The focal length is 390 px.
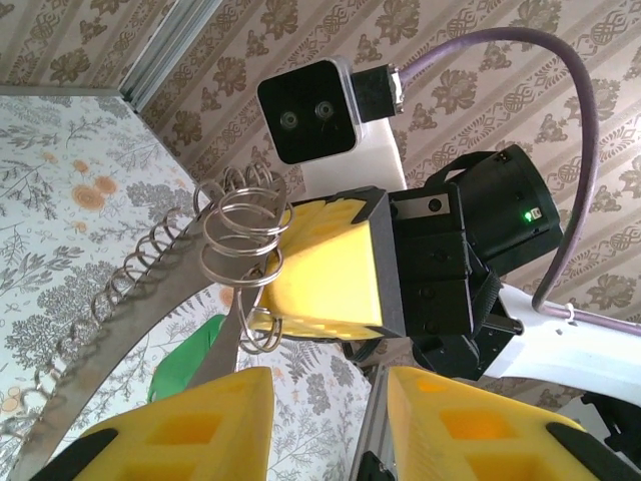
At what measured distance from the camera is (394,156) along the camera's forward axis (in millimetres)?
192

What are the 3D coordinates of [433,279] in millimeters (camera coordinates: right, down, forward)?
(48, 17, 172)

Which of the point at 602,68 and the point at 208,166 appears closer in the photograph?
the point at 602,68

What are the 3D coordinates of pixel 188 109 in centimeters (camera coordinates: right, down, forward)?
(-25.9, -25.2, 74.4)

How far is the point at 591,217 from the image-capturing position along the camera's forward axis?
61.5cm

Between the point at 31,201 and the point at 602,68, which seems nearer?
the point at 31,201

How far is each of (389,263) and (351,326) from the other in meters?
0.031

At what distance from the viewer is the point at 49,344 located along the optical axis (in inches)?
14.71

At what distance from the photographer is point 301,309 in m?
0.114

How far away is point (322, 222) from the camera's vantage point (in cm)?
13.6

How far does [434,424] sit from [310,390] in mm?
584

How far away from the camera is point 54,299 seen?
1.320 ft

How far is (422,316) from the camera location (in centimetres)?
17.0

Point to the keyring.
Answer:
(247, 228)

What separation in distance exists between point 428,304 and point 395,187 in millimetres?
61

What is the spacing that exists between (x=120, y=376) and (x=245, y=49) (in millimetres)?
553

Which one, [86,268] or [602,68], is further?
[602,68]

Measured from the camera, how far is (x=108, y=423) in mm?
67
